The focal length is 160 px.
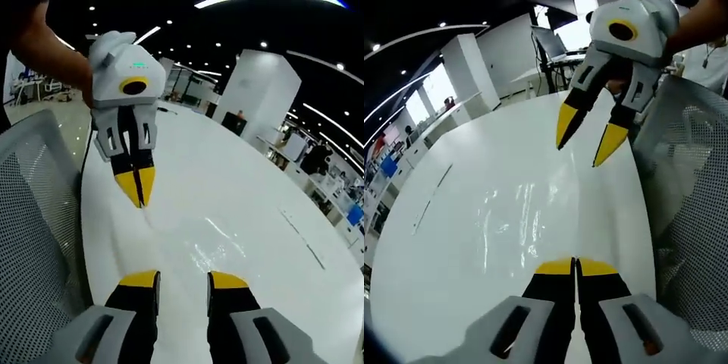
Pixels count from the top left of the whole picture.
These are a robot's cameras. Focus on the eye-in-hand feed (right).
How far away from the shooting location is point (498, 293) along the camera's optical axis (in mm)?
184

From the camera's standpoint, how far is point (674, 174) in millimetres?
173

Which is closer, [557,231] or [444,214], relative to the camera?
[557,231]

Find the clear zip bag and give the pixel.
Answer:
(520, 220)

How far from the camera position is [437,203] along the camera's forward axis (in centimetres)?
40.1

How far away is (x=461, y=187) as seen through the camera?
0.40 metres

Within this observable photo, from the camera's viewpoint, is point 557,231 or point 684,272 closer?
point 684,272

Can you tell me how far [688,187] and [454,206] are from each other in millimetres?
467

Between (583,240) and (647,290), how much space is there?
10.9 centimetres

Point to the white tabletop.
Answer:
(440,250)

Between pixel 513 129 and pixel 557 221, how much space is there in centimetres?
40.6

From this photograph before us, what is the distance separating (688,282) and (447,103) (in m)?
5.40

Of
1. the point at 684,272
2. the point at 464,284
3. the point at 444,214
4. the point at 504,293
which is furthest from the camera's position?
the point at 444,214

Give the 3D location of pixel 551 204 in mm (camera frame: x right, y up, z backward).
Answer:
(8, -36, -261)

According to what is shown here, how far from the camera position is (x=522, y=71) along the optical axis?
3.88 meters

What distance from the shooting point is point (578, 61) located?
0.59m

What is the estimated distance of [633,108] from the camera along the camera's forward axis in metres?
0.14

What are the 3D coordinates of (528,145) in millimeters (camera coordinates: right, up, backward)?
(-49, 96, -416)

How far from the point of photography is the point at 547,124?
464 mm
